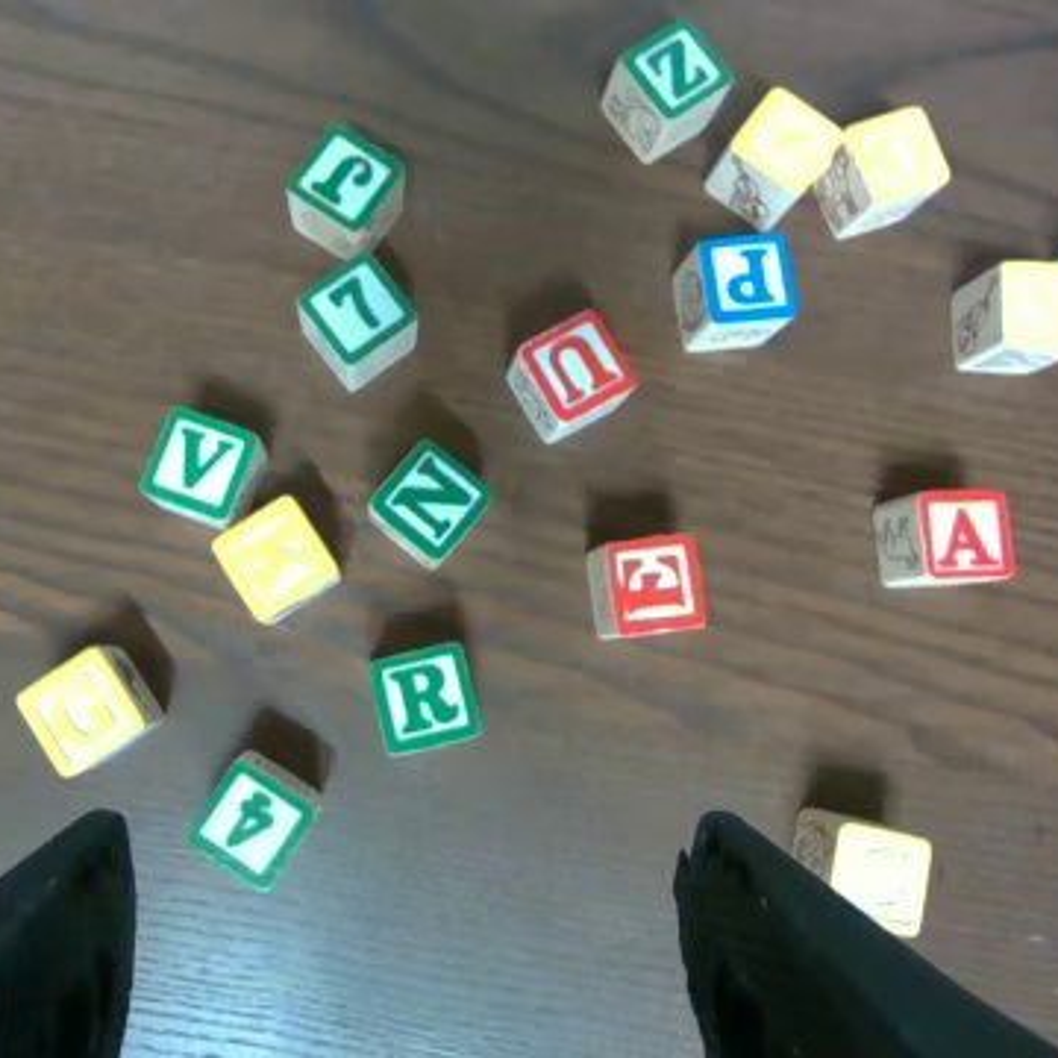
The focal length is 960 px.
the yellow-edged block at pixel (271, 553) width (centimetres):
2.9
